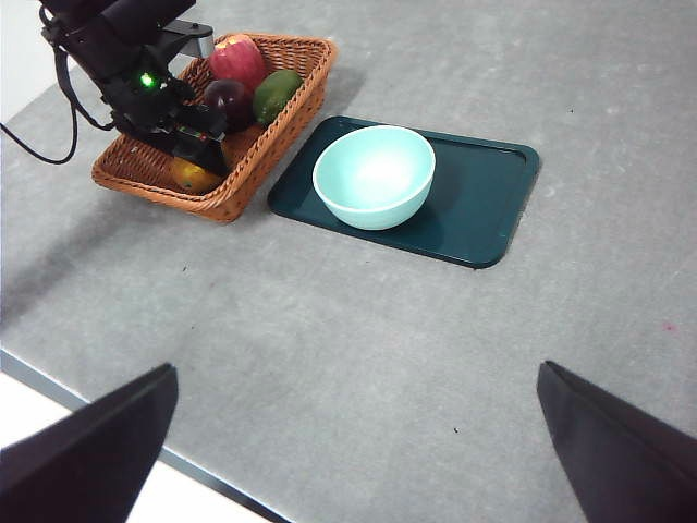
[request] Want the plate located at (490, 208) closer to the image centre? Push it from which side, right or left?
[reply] right
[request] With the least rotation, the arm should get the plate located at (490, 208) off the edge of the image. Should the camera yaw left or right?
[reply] left
